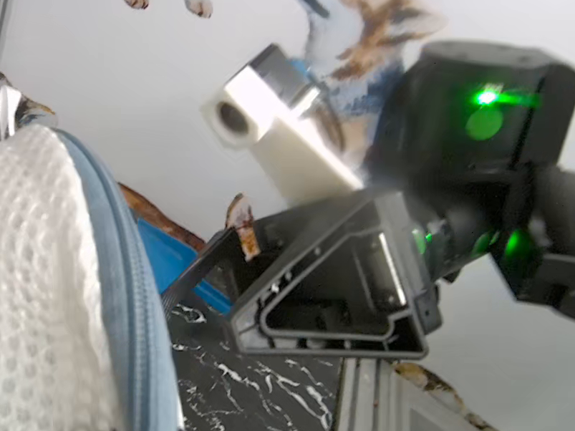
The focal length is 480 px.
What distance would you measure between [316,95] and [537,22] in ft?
1.358

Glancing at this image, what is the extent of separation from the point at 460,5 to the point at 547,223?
0.362m

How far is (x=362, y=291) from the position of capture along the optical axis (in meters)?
0.244

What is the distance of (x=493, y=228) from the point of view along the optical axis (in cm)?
34.0

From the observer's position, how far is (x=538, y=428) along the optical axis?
785mm

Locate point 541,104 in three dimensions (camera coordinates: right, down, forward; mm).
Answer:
(128, -57, 301)

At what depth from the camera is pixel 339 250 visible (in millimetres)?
243

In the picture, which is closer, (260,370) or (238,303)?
(238,303)

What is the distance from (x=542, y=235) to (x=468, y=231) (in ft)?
0.116

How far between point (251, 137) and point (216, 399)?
36.7cm

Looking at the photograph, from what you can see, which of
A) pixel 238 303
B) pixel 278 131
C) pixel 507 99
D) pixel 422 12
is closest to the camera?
pixel 238 303

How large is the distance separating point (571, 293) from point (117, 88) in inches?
24.22

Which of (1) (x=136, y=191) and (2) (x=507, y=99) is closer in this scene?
(2) (x=507, y=99)

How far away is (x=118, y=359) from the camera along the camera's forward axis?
0.272ft

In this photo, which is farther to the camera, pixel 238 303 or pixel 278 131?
pixel 278 131

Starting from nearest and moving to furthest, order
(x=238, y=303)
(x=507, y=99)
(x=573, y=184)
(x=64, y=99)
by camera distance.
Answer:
(x=238, y=303), (x=507, y=99), (x=573, y=184), (x=64, y=99)

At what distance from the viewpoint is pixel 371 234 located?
241 millimetres

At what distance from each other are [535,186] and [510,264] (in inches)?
1.80

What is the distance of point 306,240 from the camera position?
0.236 meters

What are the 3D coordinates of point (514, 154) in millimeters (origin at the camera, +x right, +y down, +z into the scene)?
(119, -34, 312)

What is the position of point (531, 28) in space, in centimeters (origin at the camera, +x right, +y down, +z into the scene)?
(24.9, -19.1, 59.8)

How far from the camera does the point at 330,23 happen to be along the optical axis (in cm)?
63.1

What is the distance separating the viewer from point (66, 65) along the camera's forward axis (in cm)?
71.3
